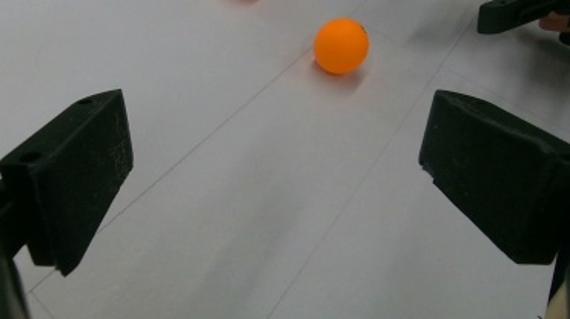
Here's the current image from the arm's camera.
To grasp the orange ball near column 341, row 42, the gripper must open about 39 millimeters.
